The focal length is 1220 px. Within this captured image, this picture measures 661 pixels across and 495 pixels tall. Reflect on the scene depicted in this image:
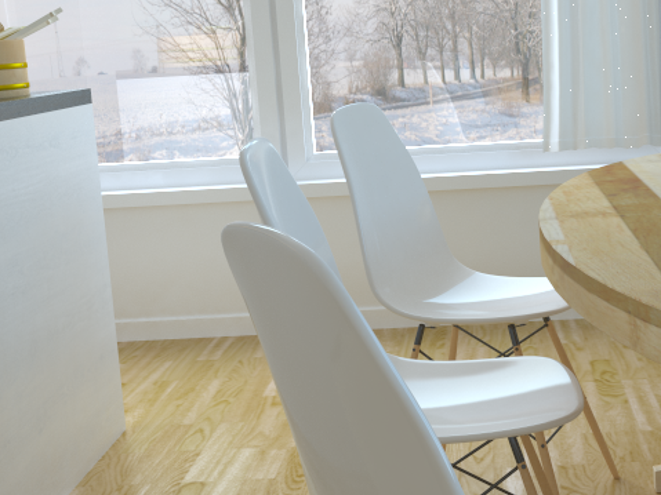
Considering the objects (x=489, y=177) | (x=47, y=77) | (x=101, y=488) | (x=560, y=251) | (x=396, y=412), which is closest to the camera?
(x=396, y=412)

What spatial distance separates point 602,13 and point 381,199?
166 centimetres

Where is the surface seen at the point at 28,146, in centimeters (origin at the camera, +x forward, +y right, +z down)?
(287, -69, -23)

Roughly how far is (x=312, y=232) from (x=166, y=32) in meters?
2.51

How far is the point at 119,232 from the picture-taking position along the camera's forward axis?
176 inches

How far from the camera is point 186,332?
4.49m

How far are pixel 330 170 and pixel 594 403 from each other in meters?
1.45

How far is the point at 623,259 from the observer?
1640 millimetres

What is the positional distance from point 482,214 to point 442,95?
447 mm

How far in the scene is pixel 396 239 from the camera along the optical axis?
8.98ft

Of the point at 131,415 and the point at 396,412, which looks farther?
the point at 131,415

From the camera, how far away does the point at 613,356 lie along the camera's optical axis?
380 cm

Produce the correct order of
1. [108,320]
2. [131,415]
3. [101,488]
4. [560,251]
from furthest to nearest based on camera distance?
[131,415] → [108,320] → [101,488] → [560,251]

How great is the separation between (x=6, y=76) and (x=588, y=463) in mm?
1684

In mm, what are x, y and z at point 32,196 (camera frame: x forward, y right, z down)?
(2880, -680, -118)

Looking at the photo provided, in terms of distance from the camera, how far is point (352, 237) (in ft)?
14.3

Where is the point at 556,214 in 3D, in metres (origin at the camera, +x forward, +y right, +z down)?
(2.07, 0.39, -0.06)

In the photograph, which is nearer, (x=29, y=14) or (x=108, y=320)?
(x=108, y=320)

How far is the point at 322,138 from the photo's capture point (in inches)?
174

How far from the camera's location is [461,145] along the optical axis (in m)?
4.33

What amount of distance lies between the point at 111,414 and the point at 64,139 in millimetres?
765

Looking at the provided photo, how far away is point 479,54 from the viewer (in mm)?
4285

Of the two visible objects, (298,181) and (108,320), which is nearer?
(108,320)
